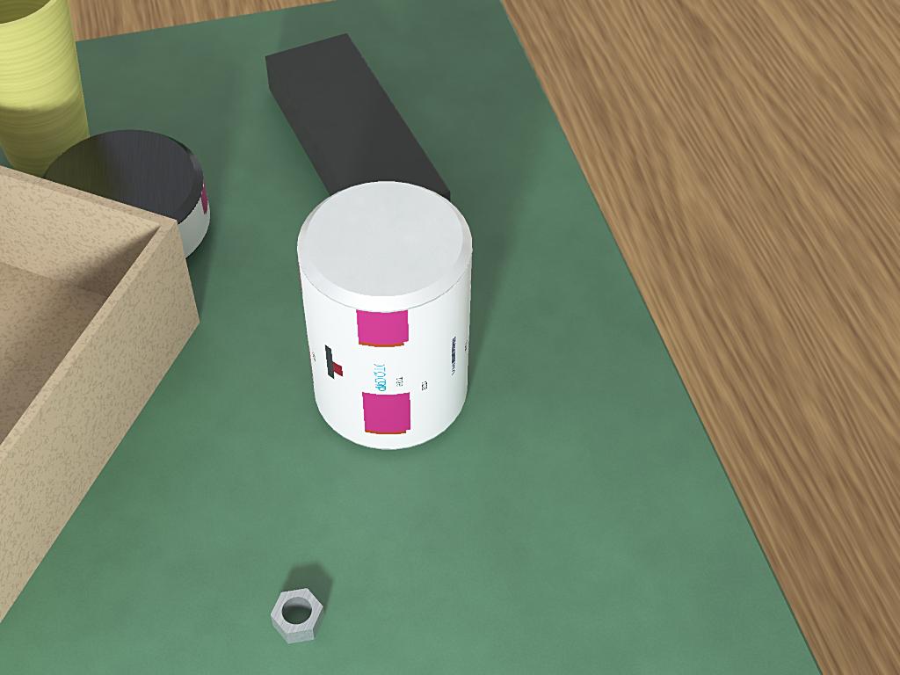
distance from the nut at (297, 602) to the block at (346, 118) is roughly 28.2 cm
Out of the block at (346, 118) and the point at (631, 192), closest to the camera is the block at (346, 118).
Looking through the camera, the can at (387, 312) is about 52.1 cm away.
